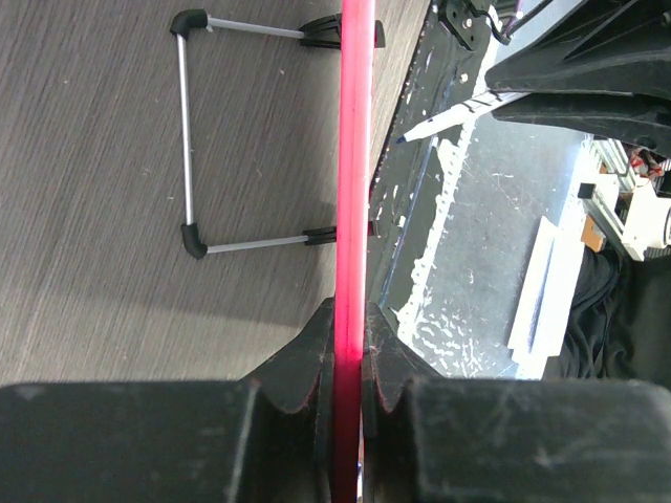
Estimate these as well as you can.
### Is the gripper currently to the right of the marker, so that it must move left? (yes/no)
no

### How far ahead of the fingertips, in the direction they point, is the marker?
Approximately 13.1 cm.

